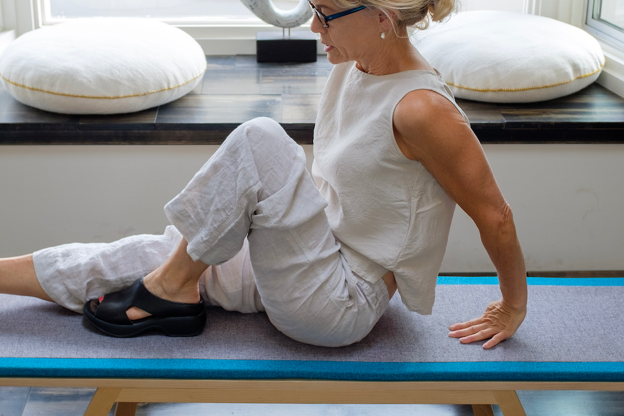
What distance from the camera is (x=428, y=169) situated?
1.60 meters

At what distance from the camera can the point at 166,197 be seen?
261 centimetres

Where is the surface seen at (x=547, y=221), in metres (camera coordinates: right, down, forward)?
(0.70, 0.04, 2.68)

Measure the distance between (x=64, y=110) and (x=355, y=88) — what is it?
117cm

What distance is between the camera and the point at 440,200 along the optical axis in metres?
1.64

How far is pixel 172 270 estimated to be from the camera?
1.73m

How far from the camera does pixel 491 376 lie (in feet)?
5.47

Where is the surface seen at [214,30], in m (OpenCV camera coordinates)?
(-0.35, -0.63, 3.20)

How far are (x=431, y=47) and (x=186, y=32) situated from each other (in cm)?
90

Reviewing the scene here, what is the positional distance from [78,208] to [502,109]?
1.27 m

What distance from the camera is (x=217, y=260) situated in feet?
5.38

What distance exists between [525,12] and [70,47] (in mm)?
1610

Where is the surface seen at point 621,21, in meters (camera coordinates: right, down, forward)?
(1.02, -0.61, 2.98)

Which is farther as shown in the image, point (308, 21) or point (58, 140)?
point (308, 21)

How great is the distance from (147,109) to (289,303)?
1148 millimetres

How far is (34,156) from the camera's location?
2533mm

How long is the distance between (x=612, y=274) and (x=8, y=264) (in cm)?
178

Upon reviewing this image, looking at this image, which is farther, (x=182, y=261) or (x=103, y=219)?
(x=103, y=219)

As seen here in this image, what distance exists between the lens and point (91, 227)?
2624 millimetres

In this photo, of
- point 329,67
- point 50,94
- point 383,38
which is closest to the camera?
point 383,38

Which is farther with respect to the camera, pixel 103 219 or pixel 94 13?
pixel 94 13

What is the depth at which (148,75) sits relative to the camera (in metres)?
2.56

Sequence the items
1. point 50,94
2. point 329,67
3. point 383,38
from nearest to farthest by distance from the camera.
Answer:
point 383,38 < point 50,94 < point 329,67
